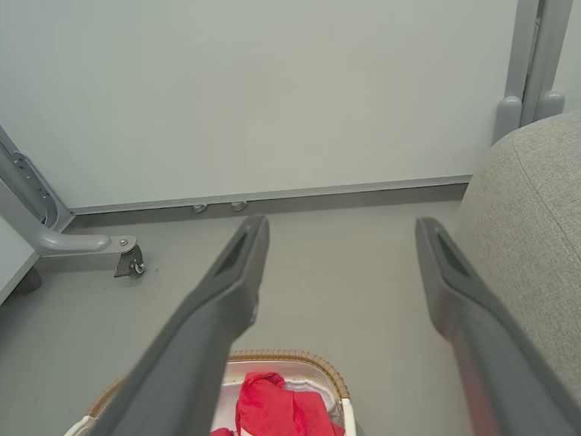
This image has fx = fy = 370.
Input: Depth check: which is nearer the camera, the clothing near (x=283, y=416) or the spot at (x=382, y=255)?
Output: the clothing near (x=283, y=416)
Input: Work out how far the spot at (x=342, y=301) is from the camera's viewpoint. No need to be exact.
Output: 0.64 m
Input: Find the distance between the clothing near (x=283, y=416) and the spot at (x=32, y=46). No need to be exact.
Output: 0.70 m
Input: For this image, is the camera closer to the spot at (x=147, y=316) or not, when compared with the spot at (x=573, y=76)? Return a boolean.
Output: false
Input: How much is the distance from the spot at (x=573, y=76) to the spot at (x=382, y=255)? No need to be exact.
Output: 0.44 m
